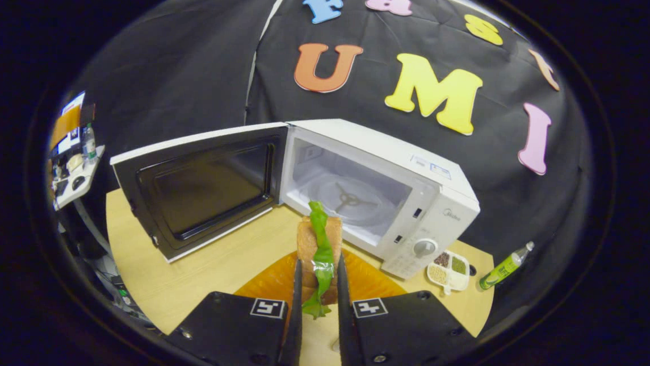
Q: Compute the depth of the sandwich seen at 317,245 in camera coordinates. In inches, please. Leave out the unit.
A: 4.8
Q: As seen in the photo, which lies farther from the camera: point 298,70 or point 263,234?
A: point 298,70
Q: Of the white microwave seen at 397,166 and point 447,88, which sits deeper in the scene?
A: point 447,88
Q: Seen from the camera, which is farther off, point 422,233 or point 449,207?
A: point 422,233
Q: Give me the depth of point 219,125. In inches, please. Leave out the unit.
A: 31.6
Q: Please verify whether the lens is less than 10in from point 443,124.
A: No.
